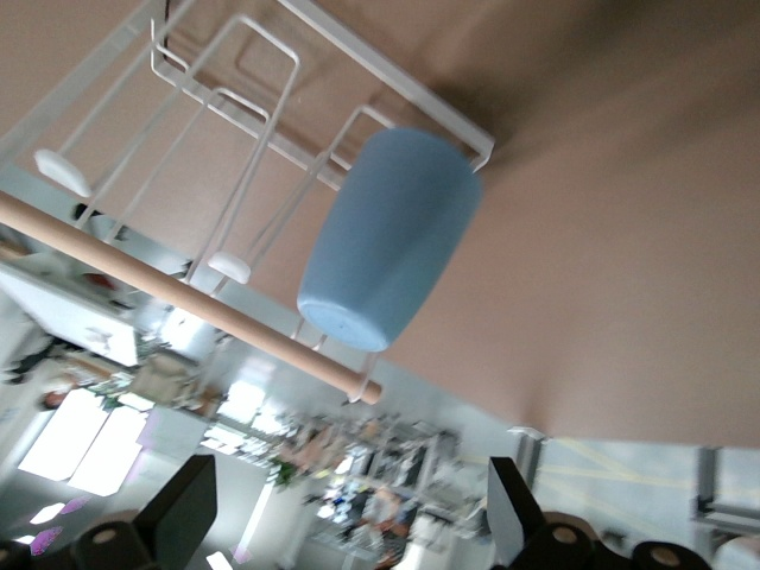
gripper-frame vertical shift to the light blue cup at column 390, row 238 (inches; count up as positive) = 3.2
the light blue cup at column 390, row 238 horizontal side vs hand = right
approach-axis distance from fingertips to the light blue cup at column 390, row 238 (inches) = 2.8
